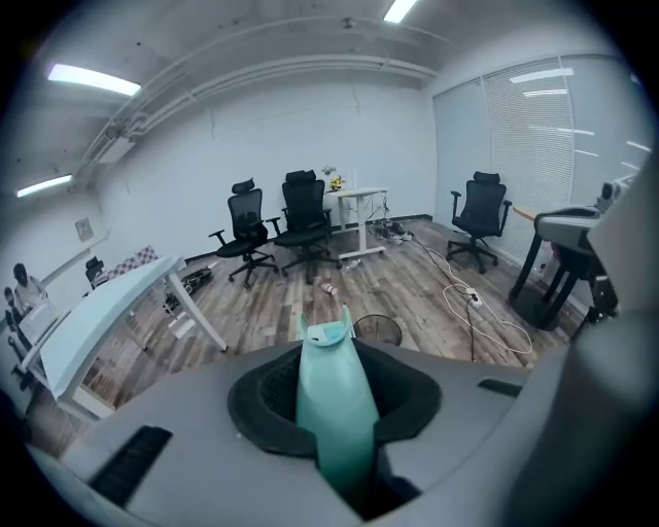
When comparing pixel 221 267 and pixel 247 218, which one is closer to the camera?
pixel 247 218

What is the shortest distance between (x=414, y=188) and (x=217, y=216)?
12.116 ft

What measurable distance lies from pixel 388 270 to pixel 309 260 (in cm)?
84.4

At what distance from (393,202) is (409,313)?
7.568 feet

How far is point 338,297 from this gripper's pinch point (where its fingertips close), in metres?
1.210

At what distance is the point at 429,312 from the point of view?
3.278 ft

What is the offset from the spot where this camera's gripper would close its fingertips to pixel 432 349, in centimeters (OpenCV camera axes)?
(61.3, 47.0, 64.9)

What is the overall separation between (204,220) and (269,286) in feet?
7.177

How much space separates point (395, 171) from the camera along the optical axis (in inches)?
94.04

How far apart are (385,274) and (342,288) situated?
0.466 metres

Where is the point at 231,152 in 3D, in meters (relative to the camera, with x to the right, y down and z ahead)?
(-1.623, -1.815, 1.981)

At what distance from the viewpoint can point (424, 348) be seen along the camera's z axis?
2.560ft

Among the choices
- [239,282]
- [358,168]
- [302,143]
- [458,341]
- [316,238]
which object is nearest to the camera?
[458,341]

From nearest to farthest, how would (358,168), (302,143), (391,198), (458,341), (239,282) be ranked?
(458,341), (239,282), (302,143), (358,168), (391,198)

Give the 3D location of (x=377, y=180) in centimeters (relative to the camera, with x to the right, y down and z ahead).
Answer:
(83.2, -143.7, 246.0)

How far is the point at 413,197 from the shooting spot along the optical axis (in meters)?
2.629

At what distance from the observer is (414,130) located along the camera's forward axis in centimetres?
202.4

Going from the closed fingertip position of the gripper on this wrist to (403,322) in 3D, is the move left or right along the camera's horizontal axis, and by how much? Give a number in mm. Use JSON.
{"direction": "right", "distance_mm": 500}

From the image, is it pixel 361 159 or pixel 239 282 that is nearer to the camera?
pixel 239 282

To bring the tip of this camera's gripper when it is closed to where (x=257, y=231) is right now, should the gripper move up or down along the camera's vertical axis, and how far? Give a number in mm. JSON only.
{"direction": "up", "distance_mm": 440}

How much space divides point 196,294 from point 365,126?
3.507 metres

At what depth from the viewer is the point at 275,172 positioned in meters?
2.251

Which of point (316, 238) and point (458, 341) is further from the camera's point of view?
point (316, 238)

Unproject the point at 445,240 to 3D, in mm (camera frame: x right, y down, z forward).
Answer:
(1700, -329, 1961)

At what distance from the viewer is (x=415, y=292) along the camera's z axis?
1195 millimetres

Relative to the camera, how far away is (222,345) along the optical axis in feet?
2.969

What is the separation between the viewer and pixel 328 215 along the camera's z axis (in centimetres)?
148.3
